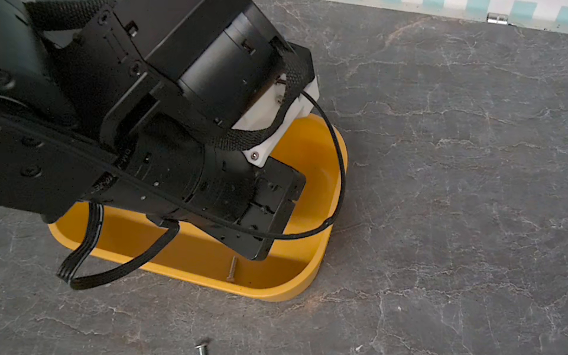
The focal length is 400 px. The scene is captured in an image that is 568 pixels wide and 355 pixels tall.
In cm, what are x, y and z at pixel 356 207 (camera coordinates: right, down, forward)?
(7.5, 2.8, 39.7)

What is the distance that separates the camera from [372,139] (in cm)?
43.3

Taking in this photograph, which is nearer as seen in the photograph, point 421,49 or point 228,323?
point 228,323

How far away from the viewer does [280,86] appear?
9.09 inches

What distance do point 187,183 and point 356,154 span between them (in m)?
0.23

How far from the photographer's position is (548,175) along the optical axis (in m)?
0.38

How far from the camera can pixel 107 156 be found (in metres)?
0.19

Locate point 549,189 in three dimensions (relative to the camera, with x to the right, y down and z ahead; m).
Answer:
(0.273, 0.011, 0.369)

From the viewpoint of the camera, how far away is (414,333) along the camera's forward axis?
330mm

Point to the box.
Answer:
(274, 286)

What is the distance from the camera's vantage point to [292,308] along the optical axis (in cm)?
36.0

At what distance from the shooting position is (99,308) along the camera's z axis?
1.293 ft

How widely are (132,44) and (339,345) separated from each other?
0.873 feet

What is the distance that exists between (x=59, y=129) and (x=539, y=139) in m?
0.43

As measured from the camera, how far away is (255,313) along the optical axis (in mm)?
365

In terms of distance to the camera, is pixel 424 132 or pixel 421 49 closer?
pixel 424 132

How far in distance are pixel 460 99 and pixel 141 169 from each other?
0.37 meters

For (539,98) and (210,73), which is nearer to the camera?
(210,73)
